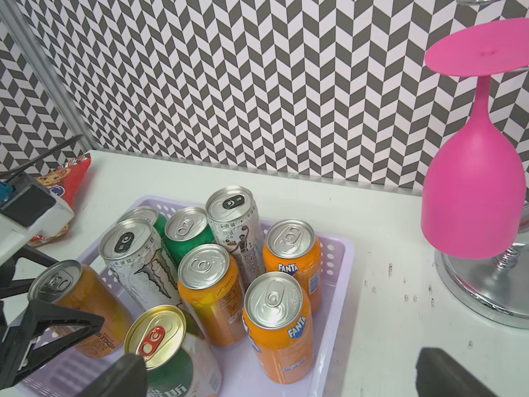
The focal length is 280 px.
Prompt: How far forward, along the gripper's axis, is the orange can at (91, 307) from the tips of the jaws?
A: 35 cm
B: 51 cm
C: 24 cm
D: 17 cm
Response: D

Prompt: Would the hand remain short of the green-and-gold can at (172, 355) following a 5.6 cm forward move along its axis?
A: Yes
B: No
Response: A

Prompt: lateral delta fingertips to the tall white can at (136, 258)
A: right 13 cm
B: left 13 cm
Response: B

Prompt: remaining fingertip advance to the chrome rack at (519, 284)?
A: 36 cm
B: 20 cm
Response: B

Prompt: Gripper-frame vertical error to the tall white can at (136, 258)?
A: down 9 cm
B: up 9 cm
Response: A

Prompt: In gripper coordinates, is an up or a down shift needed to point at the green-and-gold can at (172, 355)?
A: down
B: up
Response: A

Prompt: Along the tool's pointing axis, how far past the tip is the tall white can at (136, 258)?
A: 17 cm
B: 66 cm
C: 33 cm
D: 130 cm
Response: A

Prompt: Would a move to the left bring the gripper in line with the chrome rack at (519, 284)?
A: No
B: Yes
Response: A

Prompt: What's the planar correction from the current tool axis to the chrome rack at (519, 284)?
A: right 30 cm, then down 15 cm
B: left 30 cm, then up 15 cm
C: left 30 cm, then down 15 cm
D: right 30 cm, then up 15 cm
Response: A

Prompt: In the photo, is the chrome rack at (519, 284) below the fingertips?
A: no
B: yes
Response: A

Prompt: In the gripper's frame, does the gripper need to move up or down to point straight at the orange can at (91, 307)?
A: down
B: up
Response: A

